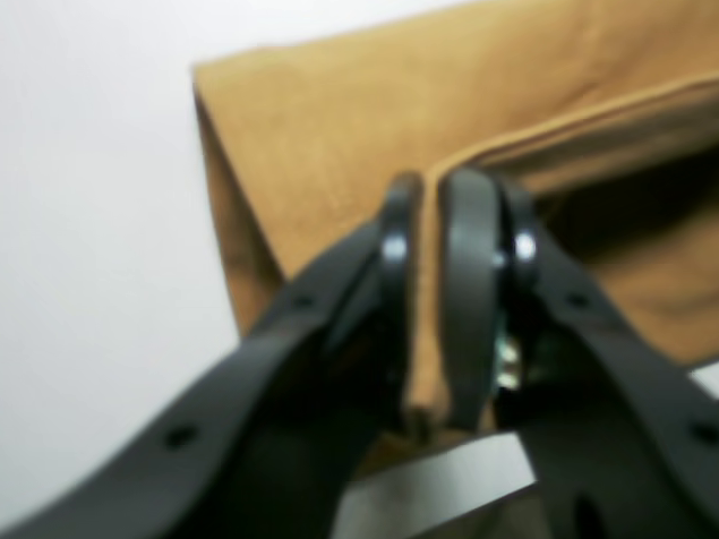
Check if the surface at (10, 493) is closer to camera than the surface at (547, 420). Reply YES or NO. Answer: NO
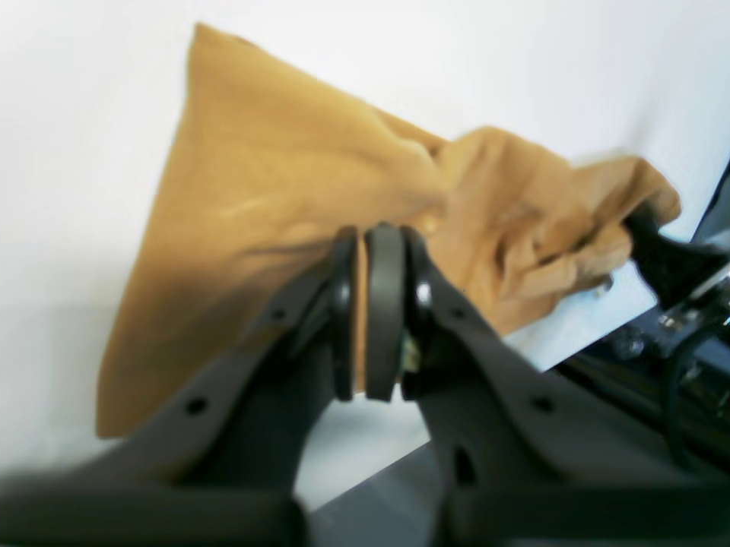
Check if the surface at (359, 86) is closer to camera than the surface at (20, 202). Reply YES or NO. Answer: NO
